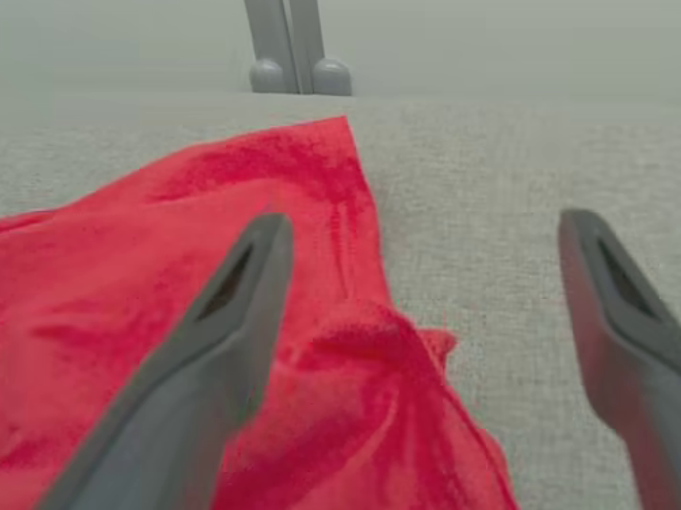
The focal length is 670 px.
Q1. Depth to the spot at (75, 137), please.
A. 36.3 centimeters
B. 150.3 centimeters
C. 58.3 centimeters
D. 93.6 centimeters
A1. A

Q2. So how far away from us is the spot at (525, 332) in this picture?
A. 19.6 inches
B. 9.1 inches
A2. B

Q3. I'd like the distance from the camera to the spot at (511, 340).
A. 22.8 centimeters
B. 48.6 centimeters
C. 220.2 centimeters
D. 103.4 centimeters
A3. A

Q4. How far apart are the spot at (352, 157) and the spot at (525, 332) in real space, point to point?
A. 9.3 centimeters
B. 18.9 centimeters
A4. A

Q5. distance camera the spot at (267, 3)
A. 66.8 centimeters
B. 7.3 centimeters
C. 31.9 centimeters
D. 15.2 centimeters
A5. A

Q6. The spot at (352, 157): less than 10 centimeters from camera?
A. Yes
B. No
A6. B

